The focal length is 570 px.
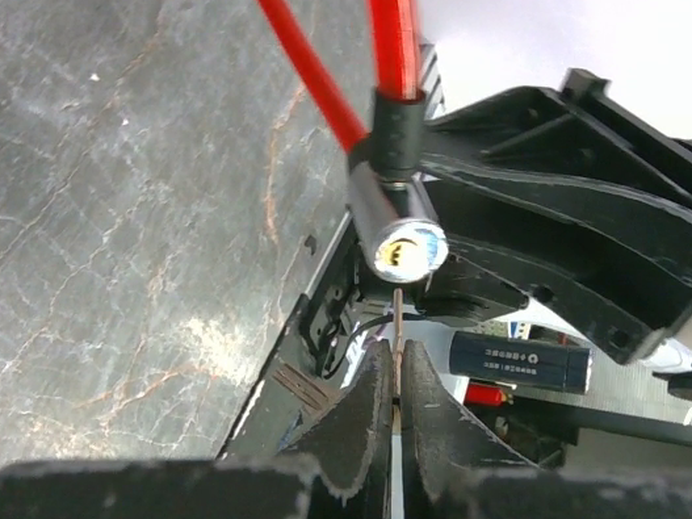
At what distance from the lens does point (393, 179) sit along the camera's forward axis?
0.578 ft

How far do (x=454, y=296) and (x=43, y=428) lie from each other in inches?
11.22

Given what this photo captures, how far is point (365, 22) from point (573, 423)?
13.961 feet

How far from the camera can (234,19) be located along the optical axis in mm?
346

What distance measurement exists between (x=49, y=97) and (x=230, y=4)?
137 millimetres

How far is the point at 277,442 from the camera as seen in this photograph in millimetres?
429

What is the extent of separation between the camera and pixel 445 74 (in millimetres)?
700

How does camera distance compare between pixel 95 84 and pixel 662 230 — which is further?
pixel 95 84

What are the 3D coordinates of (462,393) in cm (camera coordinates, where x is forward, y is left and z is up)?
(98.0, -20.8, -23.6)

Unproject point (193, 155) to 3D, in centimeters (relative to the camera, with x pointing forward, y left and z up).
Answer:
(32.5, 8.3, 5.7)

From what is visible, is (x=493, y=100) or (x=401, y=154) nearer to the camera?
(x=401, y=154)

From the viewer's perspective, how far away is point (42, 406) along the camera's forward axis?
25.4 centimetres

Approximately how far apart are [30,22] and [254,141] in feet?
0.502

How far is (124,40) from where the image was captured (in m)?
0.277

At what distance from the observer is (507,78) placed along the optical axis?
0.676 metres

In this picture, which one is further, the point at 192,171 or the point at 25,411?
the point at 192,171

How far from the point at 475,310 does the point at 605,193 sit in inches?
10.35

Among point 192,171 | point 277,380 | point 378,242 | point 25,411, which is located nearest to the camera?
point 378,242

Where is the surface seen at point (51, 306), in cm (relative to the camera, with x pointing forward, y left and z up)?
(25.5, 12.4, -2.0)

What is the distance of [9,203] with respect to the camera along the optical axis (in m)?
0.235

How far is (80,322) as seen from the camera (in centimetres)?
26.9

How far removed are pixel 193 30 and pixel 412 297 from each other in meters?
0.255

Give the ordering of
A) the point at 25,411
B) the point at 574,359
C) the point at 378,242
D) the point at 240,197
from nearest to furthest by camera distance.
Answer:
the point at 378,242 → the point at 25,411 → the point at 240,197 → the point at 574,359
